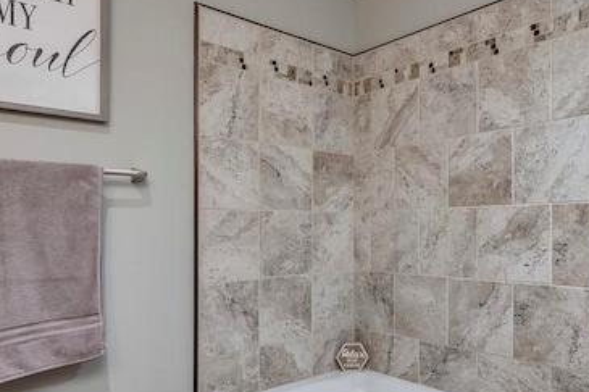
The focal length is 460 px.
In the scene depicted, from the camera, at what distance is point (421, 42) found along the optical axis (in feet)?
7.16

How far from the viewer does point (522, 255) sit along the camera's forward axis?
5.56 ft

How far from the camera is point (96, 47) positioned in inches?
70.2

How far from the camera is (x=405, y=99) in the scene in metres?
2.24

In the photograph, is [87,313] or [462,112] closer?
[87,313]

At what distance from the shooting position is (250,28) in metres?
2.18

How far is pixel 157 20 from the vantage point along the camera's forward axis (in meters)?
1.95

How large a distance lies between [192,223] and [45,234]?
532 millimetres

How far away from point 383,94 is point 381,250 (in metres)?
0.79

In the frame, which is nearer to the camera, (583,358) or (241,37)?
(583,358)

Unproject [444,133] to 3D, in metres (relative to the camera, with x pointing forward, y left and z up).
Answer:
(2.03, -0.68, 0.28)

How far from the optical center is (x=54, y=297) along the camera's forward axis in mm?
1592

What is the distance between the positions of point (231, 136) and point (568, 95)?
1.35 m

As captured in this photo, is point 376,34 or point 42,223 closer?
point 42,223

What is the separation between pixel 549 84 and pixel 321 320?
1.46 metres

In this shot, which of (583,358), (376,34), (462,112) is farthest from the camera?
(376,34)

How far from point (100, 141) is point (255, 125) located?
65 centimetres

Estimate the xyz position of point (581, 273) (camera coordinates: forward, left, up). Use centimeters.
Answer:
(151, -102, -27)

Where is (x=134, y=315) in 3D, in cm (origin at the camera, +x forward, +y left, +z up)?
(181, 60, -47)

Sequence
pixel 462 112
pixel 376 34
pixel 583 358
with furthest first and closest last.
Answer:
pixel 376 34
pixel 462 112
pixel 583 358

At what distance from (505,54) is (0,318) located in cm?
200

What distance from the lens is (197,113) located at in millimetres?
2005

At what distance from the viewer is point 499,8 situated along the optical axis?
187cm
